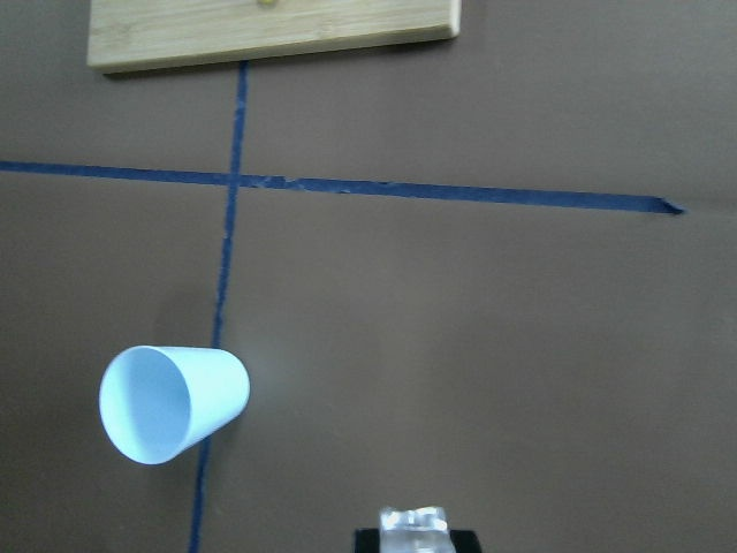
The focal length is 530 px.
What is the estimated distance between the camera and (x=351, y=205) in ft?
1.29

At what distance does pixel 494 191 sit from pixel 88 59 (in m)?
0.38

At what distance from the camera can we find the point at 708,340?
1.023 ft

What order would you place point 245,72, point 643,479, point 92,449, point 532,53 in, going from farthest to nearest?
point 92,449 > point 245,72 > point 532,53 > point 643,479

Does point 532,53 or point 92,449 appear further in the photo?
point 92,449

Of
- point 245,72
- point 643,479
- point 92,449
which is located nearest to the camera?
point 643,479

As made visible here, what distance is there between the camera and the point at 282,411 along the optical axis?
40.6 cm

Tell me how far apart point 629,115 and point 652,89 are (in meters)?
0.02

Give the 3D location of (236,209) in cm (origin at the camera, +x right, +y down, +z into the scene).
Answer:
(-10.7, -5.3, 42.7)

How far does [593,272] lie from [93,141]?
434mm

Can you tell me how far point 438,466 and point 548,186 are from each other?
20.1 cm

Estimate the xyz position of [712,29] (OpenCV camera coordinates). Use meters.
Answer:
(0.205, -0.147, 0.317)

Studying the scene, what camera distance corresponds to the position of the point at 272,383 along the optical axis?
410mm

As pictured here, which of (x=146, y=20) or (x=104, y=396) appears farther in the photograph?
(x=146, y=20)

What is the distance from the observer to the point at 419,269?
0.37m

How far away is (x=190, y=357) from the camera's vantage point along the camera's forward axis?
14.29 inches

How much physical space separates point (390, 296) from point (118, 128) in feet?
0.97

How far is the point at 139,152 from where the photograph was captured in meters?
0.46

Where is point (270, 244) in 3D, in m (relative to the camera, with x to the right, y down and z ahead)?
(-0.078, -0.023, 0.415)

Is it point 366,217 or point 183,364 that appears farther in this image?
point 366,217

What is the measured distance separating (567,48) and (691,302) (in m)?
0.18

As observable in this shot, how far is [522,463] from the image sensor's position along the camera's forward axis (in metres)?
0.34

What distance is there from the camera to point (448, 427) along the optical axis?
0.36m
